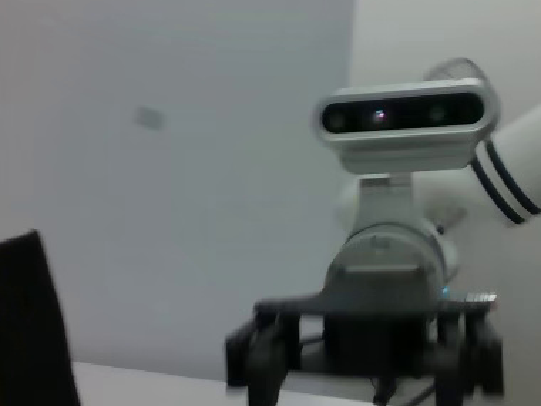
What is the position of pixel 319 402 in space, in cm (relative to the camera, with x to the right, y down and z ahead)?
(4.7, 19.6, 86.6)

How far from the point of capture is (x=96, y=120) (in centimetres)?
92.0

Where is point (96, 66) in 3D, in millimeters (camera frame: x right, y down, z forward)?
(-186, -146, 912)

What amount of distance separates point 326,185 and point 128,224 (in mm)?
216

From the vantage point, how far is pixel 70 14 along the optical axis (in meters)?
0.91

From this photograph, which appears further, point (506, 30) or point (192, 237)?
point (506, 30)

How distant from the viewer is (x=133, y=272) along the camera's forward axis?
36.78 inches

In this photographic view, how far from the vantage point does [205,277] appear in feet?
3.04

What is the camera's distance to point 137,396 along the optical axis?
0.84 m

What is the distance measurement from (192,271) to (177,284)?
23 mm

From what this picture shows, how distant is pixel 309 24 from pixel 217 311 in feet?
1.04

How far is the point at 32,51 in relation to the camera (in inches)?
36.23

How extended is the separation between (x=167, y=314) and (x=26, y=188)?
0.21 meters

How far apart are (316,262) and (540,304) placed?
1206 millimetres

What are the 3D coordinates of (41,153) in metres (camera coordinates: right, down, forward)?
(-0.249, -0.054, 0.932)

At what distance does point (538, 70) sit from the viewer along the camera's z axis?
191.2cm

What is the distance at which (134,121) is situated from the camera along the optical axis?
915 mm

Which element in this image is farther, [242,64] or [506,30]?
[506,30]

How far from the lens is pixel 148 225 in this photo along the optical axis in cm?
92.6

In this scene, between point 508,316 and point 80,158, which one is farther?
point 508,316

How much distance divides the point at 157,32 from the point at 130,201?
0.18m
